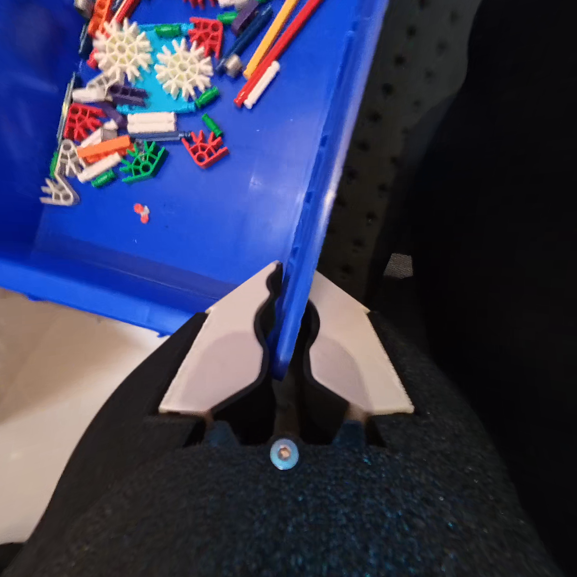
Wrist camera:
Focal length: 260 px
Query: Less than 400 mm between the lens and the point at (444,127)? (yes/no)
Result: Yes
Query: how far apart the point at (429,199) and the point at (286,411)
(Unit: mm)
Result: 181
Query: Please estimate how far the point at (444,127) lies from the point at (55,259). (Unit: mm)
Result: 282
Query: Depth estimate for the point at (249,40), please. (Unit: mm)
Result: 177
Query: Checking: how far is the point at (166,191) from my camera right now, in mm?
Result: 185
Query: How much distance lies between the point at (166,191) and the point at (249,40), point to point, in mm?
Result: 118
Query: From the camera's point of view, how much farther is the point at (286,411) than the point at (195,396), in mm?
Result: 124
